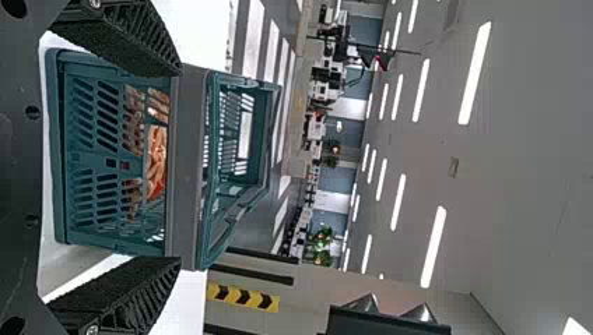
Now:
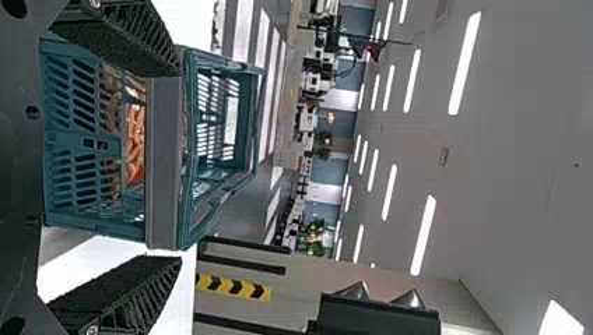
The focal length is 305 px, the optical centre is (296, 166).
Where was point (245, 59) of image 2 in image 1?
[255, 69]
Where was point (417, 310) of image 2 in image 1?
[428, 325]
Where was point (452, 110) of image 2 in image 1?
[462, 120]
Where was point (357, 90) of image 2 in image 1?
[365, 98]
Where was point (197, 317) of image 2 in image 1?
[207, 328]
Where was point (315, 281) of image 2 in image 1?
[323, 292]
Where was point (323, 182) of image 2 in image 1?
[331, 190]
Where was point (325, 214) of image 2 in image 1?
[332, 222]
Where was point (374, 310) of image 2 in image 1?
[385, 325]
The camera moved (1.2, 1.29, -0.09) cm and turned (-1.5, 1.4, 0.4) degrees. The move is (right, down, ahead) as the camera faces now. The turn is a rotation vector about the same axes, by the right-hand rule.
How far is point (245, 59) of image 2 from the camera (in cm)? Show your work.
In image 1: (255, 69)
Lens distortion: small
With the camera's turn undone = (255, 69) rotated by (1.5, -1.4, -0.4) degrees = (246, 60)
Disparity in x = 246 - 245 = 1 px, too small to triangulate
Depth by eye ≈ 348.1 cm
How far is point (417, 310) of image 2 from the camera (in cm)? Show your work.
In image 1: (428, 325)
Lens distortion: small
With the camera's turn undone = (428, 325) rotated by (1.5, -1.4, -0.4) degrees = (419, 313)
Disparity in y = 313 - 310 = 3 px, too small to triangulate
Depth by eye ≈ 179.4 cm
